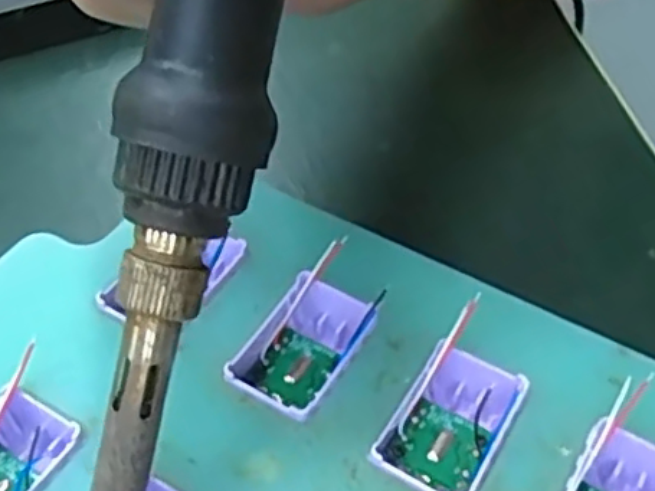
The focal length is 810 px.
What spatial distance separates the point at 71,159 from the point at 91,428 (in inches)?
4.64

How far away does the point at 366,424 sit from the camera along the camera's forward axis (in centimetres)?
15.1

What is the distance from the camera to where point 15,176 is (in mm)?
232

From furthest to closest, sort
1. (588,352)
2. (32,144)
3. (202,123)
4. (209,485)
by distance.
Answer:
(32,144) > (588,352) > (209,485) > (202,123)

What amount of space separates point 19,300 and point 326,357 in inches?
2.57

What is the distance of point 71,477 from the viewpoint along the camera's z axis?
0.450ft

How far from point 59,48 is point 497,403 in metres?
0.196

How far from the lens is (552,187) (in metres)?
0.248

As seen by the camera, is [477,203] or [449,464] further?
[477,203]

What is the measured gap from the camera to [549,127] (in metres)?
0.261

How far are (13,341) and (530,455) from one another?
0.101 metres

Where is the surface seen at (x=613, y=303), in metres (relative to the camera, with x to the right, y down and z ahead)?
(0.072, 0.015, 0.214)

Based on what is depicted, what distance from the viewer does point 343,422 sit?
151 mm

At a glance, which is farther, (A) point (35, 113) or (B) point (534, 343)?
(A) point (35, 113)

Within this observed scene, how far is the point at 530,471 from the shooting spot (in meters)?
0.147

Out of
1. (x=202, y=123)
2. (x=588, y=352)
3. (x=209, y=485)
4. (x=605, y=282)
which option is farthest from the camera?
(x=605, y=282)

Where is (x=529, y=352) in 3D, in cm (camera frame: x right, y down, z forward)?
(4.0, 2.1, 16.6)

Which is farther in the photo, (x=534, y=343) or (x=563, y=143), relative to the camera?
(x=563, y=143)

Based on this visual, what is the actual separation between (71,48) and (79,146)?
0.053 metres

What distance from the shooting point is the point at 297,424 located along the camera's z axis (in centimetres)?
14.9

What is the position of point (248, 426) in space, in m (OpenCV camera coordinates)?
(-0.015, 0.034, 0.148)

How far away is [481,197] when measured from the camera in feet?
0.807

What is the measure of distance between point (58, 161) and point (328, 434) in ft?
0.440
